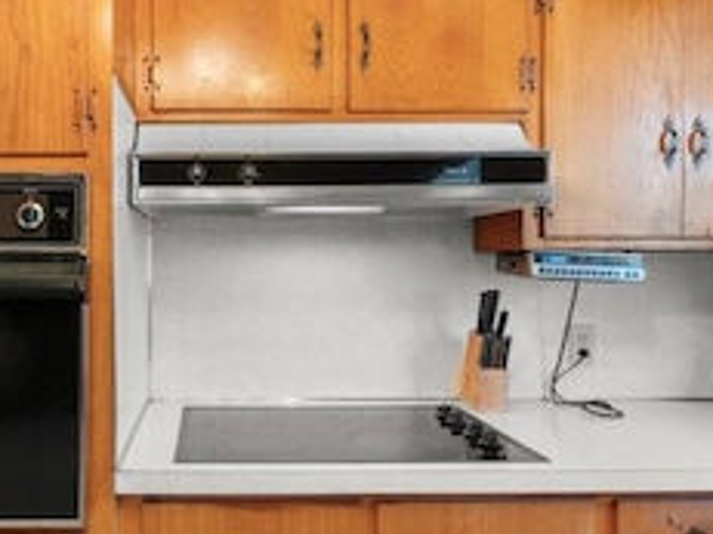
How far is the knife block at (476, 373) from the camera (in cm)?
238.9
